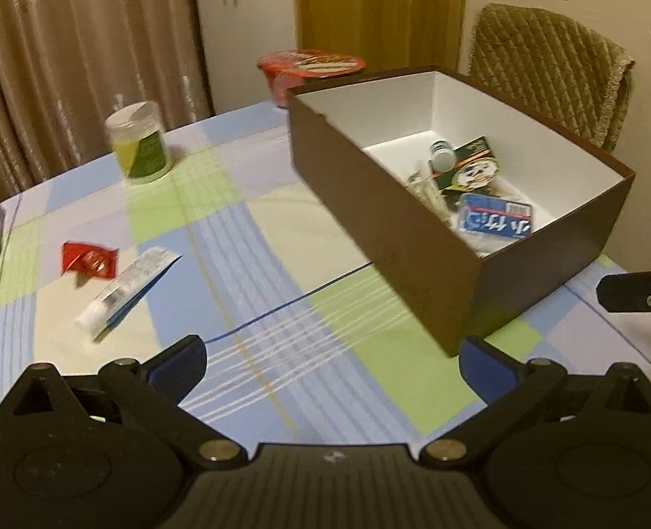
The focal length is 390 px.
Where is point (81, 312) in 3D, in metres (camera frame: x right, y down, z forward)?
(-0.259, 0.053, 0.351)

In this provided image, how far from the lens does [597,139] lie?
0.616 meters

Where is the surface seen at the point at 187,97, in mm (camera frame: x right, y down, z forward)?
(-551, -657, 1370)

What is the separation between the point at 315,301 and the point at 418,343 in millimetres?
102

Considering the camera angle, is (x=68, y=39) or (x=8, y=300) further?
(x=68, y=39)

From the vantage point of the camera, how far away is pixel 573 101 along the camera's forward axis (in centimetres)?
64.0

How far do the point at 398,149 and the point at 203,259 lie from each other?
317mm

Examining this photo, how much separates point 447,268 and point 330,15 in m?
0.663

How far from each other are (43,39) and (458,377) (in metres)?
1.533

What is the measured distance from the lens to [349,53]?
0.755 meters

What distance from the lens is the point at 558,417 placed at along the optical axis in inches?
3.21

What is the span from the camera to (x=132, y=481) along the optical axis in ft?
0.163

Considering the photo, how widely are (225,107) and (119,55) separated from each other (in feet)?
1.557

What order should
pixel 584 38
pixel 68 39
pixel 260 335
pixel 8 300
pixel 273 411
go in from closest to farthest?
pixel 273 411 < pixel 260 335 < pixel 8 300 < pixel 584 38 < pixel 68 39

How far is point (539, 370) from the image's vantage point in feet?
0.282

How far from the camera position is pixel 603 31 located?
0.542 meters

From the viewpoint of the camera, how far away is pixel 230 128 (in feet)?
2.018

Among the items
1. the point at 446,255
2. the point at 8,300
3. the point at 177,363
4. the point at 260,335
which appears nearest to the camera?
the point at 177,363

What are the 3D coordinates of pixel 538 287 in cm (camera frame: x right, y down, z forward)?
(18.6, 2.2, 30.3)

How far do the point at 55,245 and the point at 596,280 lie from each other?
0.659 metres

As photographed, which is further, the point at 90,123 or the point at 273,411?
the point at 90,123

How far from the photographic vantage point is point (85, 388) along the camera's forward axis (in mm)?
81
